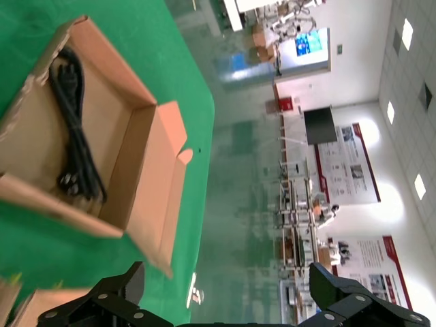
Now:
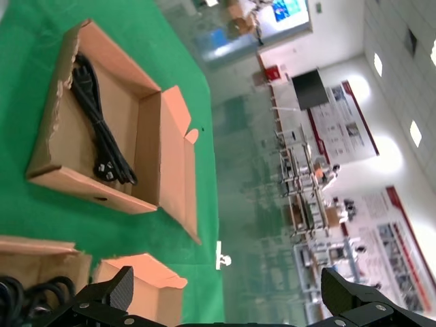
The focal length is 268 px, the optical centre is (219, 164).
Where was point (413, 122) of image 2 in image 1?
[419, 174]
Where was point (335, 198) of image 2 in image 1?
[330, 239]
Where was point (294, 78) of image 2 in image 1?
[306, 112]
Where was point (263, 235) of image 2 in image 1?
[251, 264]
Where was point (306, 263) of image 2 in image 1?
[291, 302]
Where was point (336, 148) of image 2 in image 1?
[338, 188]
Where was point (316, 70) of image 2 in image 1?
[329, 108]
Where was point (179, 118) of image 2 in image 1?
[174, 135]
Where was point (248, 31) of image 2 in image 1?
[269, 60]
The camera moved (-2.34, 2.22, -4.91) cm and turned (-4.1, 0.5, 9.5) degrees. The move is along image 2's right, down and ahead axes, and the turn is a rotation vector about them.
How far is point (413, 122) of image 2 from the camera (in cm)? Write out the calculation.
Match in image 1: (419, 174)
Lens distortion: small
With the camera's turn undone = (419, 174) rotated by (4.1, -0.5, -9.5) degrees = (414, 122)
Shift in x = 414 − 413 = 1 px, too small to triangulate
Depth ≈ 447.3 cm
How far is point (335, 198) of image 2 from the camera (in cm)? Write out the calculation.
Match in image 1: (330, 239)
Lens distortion: small
With the camera's turn undone = (330, 239) rotated by (4.1, -0.5, -9.5) degrees = (335, 200)
Shift in y = 200 − 198 = 2 px, too small to triangulate
Depth ≈ 470.0 cm
